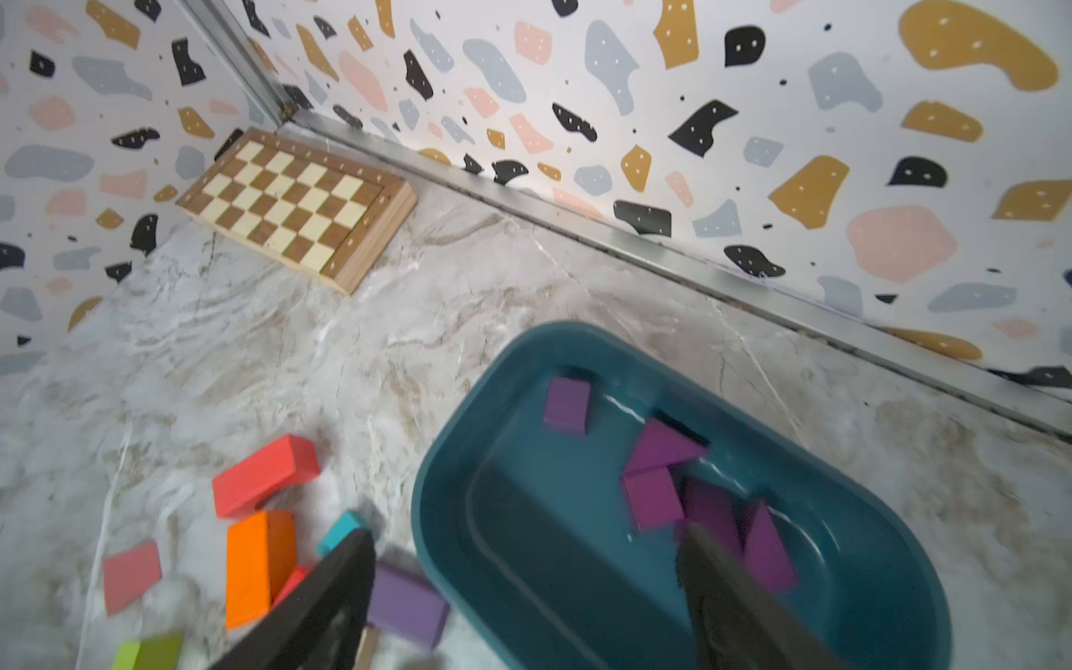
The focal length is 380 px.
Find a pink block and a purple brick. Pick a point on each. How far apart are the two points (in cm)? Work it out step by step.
Pink block: at (649, 487), depth ~ 23.0 cm
Purple brick: at (567, 392), depth ~ 26.2 cm
Difference in the image plane ~ 6.9 cm
Depth difference = 26.2 - 23.0 = 3.2 cm
Distance = sqrt(difference in the image plane**2 + depth difference**2) = sqrt(6.9**2 + 3.2**2) = 7.6 cm
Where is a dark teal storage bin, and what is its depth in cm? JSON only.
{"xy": [537, 559], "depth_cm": 24.7}
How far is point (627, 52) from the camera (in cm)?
24.9
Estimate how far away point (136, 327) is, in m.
0.383
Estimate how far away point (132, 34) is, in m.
0.400
